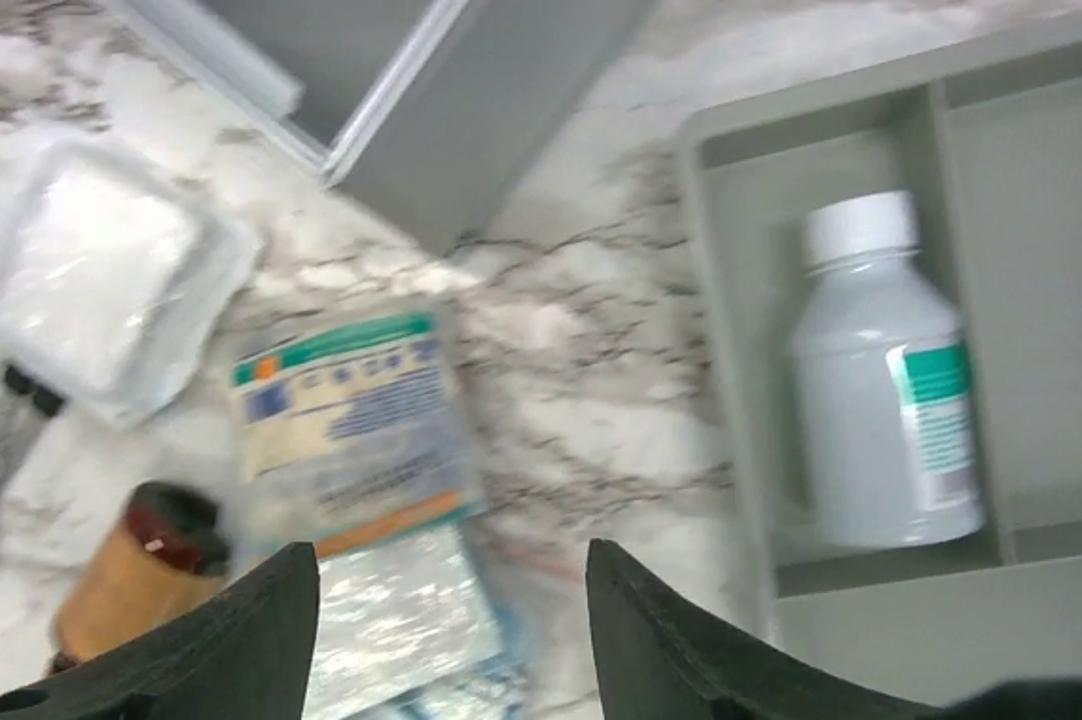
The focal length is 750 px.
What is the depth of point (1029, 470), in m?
0.239
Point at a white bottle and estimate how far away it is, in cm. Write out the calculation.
Location: (878, 342)
Opposite edges: (856, 199), (905, 544)
Size in pixels = √((905 − 856)² + (544 − 199)²) = 348 px
Actual size ≈ 9.9 cm
Distance = focal length × actual size ÷ size in pixels = 750 × 9.9 ÷ 348 = 21.3 cm
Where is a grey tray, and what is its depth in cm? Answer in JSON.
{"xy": [971, 127], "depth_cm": 23.3}
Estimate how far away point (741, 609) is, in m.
0.262
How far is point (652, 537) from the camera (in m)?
0.266
